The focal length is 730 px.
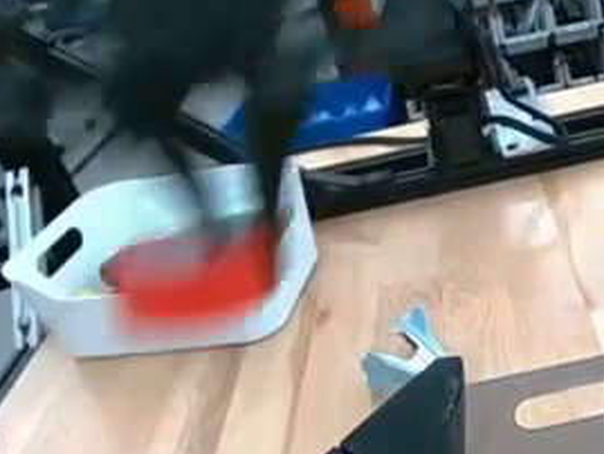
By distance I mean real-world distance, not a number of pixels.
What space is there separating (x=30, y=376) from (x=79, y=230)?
12.2cm

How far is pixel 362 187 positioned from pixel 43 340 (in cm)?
28.6

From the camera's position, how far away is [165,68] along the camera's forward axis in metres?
0.243

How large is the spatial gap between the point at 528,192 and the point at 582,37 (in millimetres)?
1673

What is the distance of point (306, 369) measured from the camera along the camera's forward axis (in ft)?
1.583

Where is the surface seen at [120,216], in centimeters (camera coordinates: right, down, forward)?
(-14.6, -0.8, 65.4)

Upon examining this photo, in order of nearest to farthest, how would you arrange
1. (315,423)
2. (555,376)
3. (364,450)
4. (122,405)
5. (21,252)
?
(364,450), (555,376), (315,423), (122,405), (21,252)

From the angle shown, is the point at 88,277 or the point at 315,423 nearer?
the point at 315,423

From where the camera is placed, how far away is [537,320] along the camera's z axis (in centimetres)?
44.4

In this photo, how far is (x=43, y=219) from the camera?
2.266 ft

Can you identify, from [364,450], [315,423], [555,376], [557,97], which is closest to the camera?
[364,450]

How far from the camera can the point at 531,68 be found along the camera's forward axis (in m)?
2.126

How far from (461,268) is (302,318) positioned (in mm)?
122

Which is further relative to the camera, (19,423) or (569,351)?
(19,423)

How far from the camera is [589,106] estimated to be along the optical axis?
697 mm

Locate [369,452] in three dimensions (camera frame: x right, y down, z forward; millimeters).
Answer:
(7, 23, 72)

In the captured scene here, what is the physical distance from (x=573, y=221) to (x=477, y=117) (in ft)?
0.464

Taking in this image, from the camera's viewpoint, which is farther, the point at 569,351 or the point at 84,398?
the point at 84,398

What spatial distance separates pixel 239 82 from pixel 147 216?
416mm

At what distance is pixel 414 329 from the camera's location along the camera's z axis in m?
0.440

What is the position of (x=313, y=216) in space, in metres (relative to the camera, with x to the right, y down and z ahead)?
(0.013, -0.009, 0.666)

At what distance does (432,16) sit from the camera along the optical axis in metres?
0.551

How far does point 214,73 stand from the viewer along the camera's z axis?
0.807 ft
